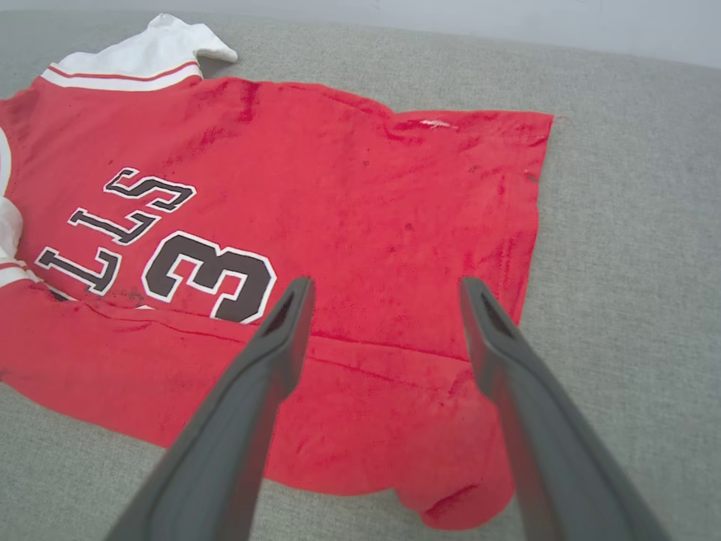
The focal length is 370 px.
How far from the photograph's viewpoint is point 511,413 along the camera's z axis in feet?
0.23

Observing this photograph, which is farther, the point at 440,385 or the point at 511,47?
the point at 511,47

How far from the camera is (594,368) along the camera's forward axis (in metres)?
0.18

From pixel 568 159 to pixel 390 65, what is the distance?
16.7 cm

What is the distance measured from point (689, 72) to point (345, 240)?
344 mm

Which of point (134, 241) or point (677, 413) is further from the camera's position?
point (134, 241)

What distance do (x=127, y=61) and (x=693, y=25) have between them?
1.957ft

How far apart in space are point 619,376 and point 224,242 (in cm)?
23.7

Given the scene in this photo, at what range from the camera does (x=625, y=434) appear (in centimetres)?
17.2

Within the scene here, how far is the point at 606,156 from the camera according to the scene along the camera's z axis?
242 mm

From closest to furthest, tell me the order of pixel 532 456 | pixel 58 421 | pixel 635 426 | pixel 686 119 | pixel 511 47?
pixel 532 456 < pixel 635 426 < pixel 58 421 < pixel 686 119 < pixel 511 47

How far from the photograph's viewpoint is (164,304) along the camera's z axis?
8.63 inches

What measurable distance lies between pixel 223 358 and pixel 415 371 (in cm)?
10.3

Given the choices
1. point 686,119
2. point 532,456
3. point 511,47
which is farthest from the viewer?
point 511,47

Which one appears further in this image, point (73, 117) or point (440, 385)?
point (73, 117)

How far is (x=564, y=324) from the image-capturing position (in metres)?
0.20

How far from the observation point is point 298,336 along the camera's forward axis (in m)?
0.09

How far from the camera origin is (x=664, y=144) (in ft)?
0.81

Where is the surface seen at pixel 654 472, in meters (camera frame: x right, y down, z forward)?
(0.142, 0.098, 0.165)

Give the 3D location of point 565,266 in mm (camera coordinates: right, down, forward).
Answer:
(121, -3, 209)

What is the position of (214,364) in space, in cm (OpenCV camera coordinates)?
(-7.8, 5.0, 20.0)

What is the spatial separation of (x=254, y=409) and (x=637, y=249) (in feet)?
0.78

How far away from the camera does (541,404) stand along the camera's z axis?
66 millimetres
